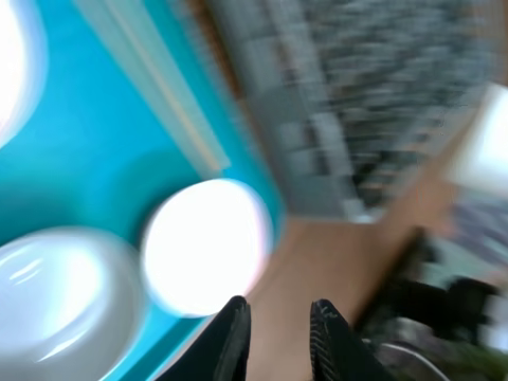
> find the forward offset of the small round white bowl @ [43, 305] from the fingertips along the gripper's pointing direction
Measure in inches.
4.9 in
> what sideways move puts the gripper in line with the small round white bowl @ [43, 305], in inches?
Left 7.2 in
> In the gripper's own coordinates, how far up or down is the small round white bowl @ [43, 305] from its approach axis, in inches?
Down 4.8 in
